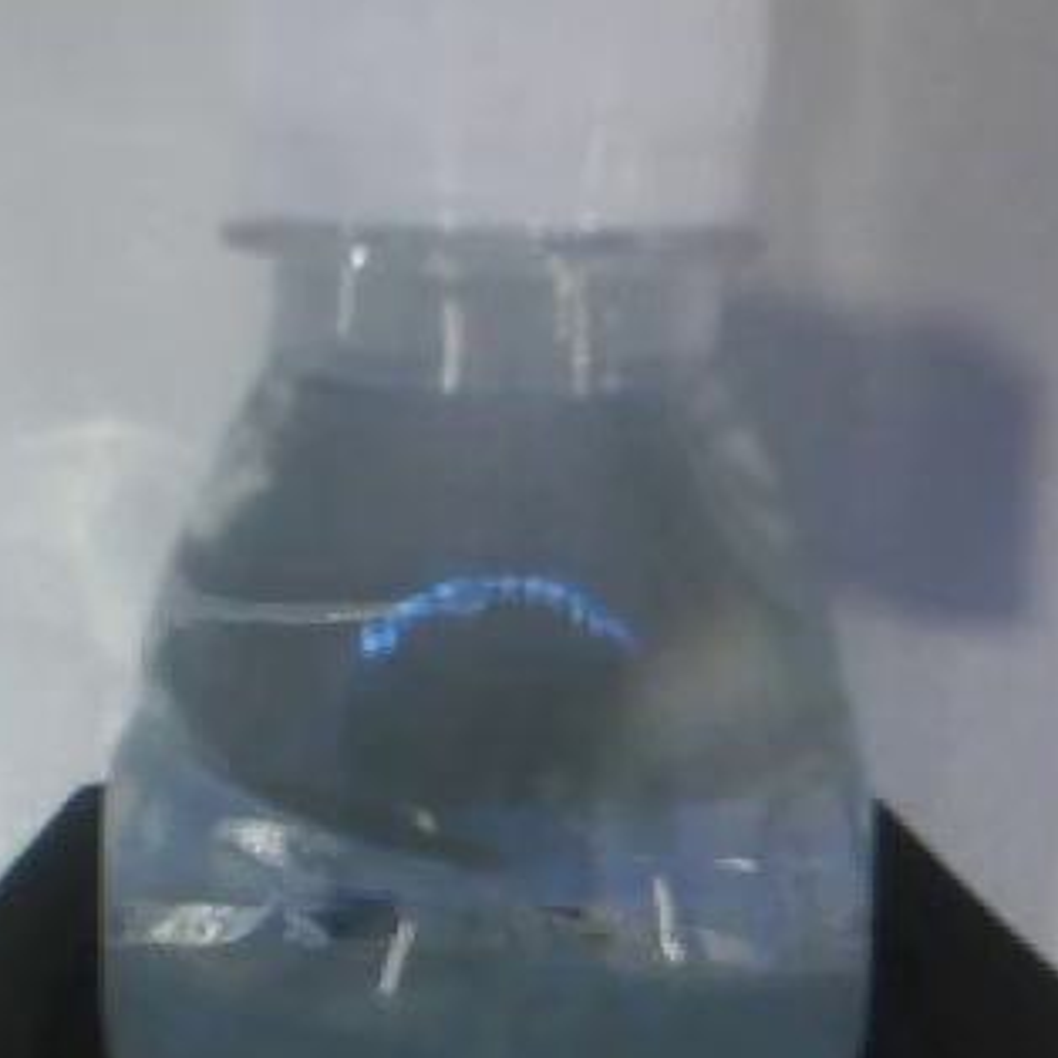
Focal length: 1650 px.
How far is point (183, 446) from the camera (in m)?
0.140
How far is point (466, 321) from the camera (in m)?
0.134
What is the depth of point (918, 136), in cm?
12.7
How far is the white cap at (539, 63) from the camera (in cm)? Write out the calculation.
Actual span ≈ 4.1 cm
Edges: (237, 55), (762, 70)
Apparent span = sqrt((762 - 237)^2 + (70 - 55)^2) = 525 px
Depth = focal length * actual span / apparent span = 1650 * 4.1 / 525 = 12.9 cm
